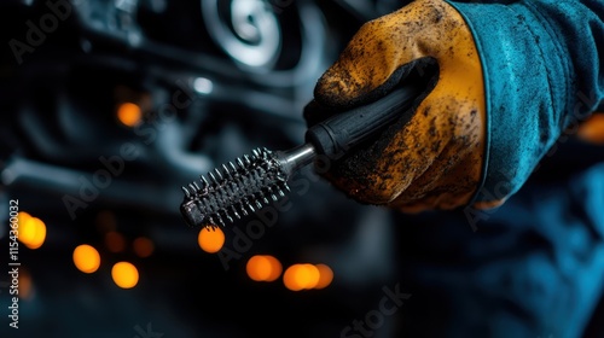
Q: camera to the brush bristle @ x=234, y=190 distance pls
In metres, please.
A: 0.485 m.
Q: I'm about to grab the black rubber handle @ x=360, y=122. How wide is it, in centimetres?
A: 1.9 cm.
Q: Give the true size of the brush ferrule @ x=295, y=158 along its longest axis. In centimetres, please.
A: 2.2 cm.
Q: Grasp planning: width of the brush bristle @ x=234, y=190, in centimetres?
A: 3.2 cm.
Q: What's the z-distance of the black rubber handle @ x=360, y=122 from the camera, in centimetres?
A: 51.1 cm.
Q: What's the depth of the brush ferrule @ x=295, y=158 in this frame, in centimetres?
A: 49.9 cm.
